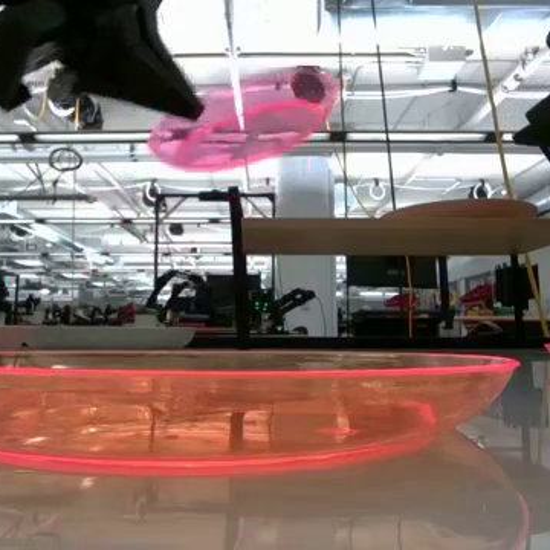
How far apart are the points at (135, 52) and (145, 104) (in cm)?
3.6
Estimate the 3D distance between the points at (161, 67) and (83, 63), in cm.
4.7
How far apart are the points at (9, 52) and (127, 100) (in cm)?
9.2
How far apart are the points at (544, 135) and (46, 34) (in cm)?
35.8
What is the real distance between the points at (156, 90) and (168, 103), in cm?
1.1
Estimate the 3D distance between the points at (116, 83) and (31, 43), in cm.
8.6
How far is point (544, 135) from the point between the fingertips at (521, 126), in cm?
2.7
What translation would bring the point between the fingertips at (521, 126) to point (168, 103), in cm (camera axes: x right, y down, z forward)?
-25.9, -0.1, -4.7
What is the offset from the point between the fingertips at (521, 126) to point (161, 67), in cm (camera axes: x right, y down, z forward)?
-26.1, -1.9, -6.0
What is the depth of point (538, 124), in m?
0.393
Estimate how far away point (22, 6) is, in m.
0.233
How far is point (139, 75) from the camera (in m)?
0.319
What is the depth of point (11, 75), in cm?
25.1
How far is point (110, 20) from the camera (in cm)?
28.0
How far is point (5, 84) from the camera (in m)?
0.255
